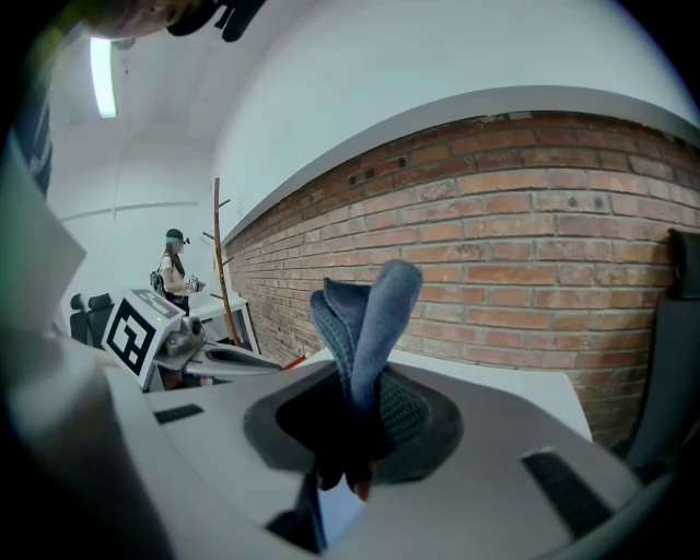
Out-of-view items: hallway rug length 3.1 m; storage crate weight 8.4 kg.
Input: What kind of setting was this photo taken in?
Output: It was taken indoors, in a room with white tables and office-style chairs.
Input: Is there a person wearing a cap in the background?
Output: Yes, a person in a dark cap is standing in the background.
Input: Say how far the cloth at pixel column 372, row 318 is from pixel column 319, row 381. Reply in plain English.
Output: Close to 4.6 centimeters.
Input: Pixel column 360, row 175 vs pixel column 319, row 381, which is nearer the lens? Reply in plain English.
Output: Pixel column 319, row 381 is nearer.
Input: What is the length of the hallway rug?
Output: The hallway rug is 3.1 m long.
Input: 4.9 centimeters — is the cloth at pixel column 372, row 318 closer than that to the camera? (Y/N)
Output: N.
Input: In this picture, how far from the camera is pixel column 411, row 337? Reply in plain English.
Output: Around 52.3 centimeters.
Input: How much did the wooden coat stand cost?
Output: The photo can't show what the wooden stand cost, so I can't tell.
